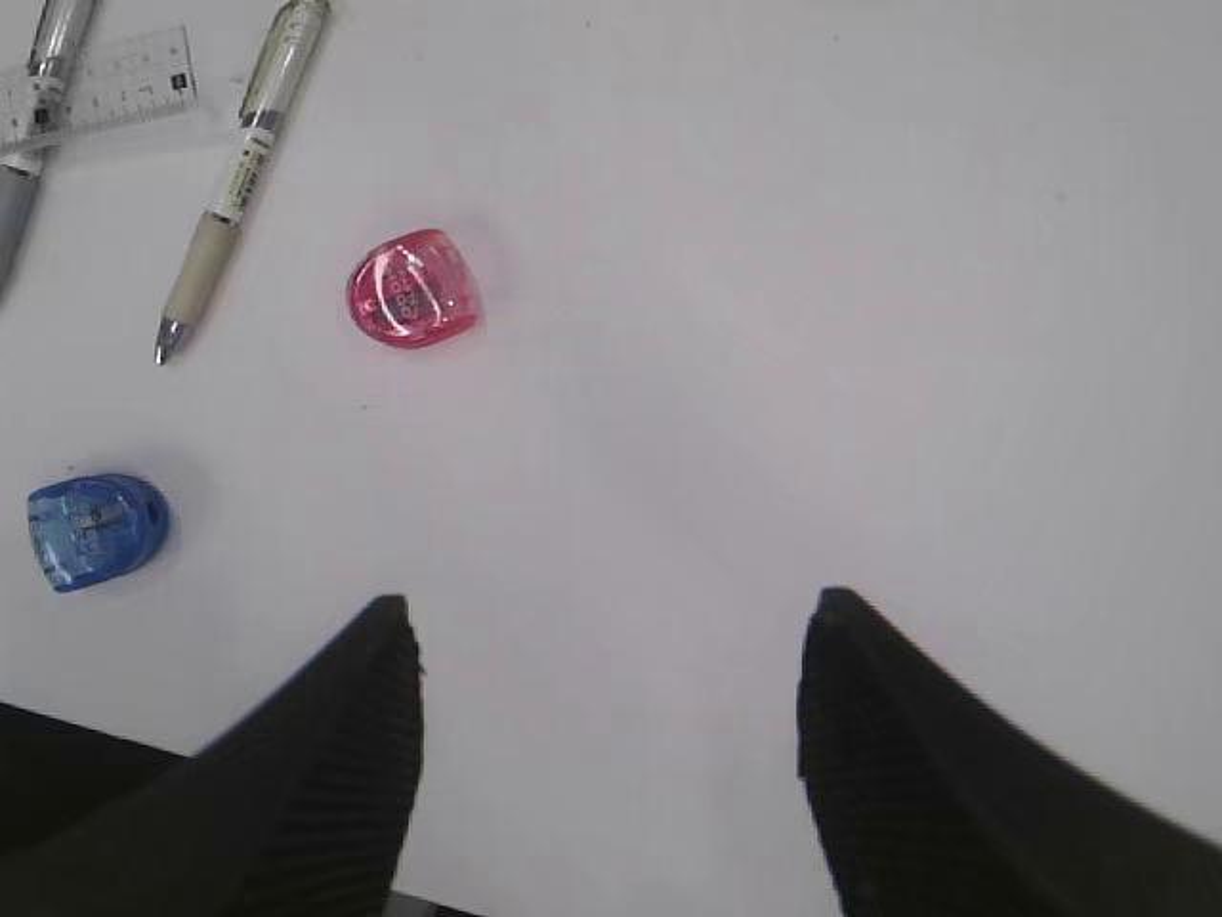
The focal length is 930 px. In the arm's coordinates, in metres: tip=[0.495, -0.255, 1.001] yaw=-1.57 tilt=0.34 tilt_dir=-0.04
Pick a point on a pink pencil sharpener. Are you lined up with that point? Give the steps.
Pink pencil sharpener: at (413, 297)
Where the gripper would land: (585, 441)
Error right in the picture ≈ -0.058 m
Error up in the picture ≈ 0.051 m
Picture right, in the arm's axes = (cos(yaw), sin(yaw)) = (cos(-1.57), sin(-1.57)) = (0.001, -1.000)
Picture up, in the arm's axes = (-sin(yaw), cos(yaw)) = (1.000, 0.001)
Move = error right × picture right + error up × picture up = -0.058 × (0.001, -1.000) + 0.051 × (1.000, 0.001) = (0.051, 0.058) m
Goal = tip + move = (0.495, -0.255) + (0.051, 0.058) = (0.546, -0.197) m
Length of the move = √(0.051² + 0.058²) = 0.077 m
Lined up (within 0.02 m)? 0.077 ≥ 0.02, so no
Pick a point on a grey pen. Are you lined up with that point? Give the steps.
Grey pen: at (20, 209)
Where the gripper would land: (585, 441)
Error right in the picture ≈ -0.193 m
Error up in the picture ≈ 0.081 m
Picture right, in the arm's axes = (cos(yaw), sin(yaw)) = (cos(-1.57), sin(-1.57)) = (0.001, -1.000)
Picture up, in the arm's axes = (-sin(yaw), cos(yaw)) = (1.000, 0.001)
Move = error right × picture right + error up × picture up = -0.193 × (0.001, -1.000) + 0.081 × (1.000, 0.001) = (0.081, 0.193) m
Goal = tip + move = (0.495, -0.255) + (0.081, 0.193) = (0.576, -0.062) m
Length of the move = √(0.081² + 0.193²) = 0.209 m
Lined up (within 0.02 m)? 0.209 ≥ 0.02, so no
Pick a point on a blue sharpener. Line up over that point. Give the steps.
Blue sharpener: at (100, 526)
Where the gripper would land: (585, 441)
Error right in the picture ≈ -0.161 m
Error up in the picture ≈ -0.026 m
Picture right, in the arm's axes = (cos(yaw), sin(yaw)) = (cos(-1.57), sin(-1.57)) = (0.001, -1.000)
Picture up, in the arm's axes = (-sin(yaw), cos(yaw)) = (1.000, 0.001)
Move = error right × picture right + error up × picture up = -0.161 × (0.001, -1.000) + (-0.026) × (1.000, 0.001) = (-0.026, 0.161) m
Goal = tip + move = (0.495, -0.255) + (-0.026, 0.161) = (0.469, -0.094) m
Length of the move = √((-0.026)² + 0.161²) = 0.163 m
Already lined up (within 0.02 m)? 0.163 ≥ 0.02, so no
